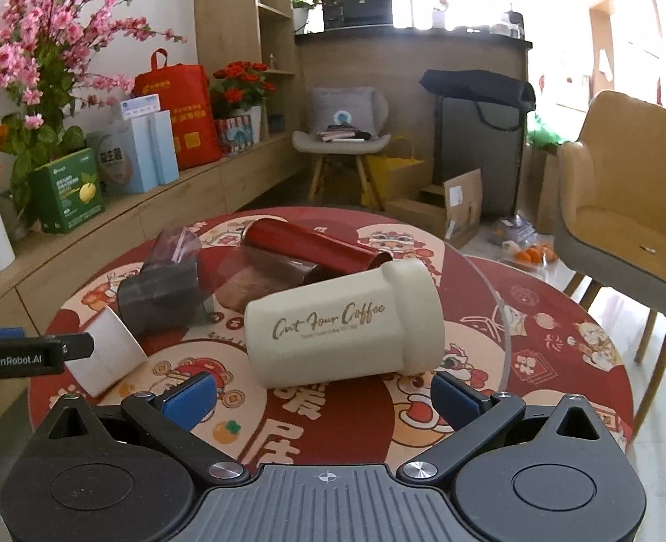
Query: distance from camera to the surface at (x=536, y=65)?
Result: From the viewpoint of this photo, the surface at (x=536, y=65) is 104.4 in away.
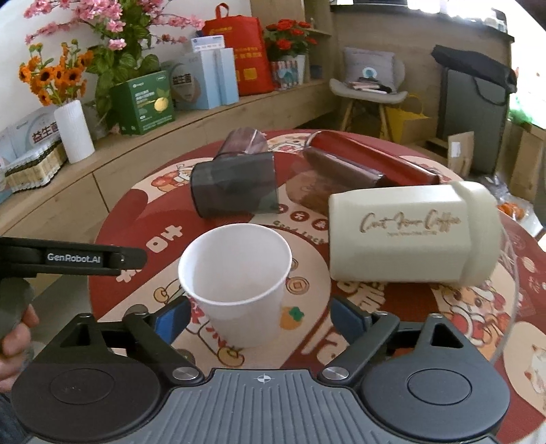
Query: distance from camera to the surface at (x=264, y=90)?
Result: From the viewpoint of this photo, the surface at (x=264, y=90) is 39.8 in away.
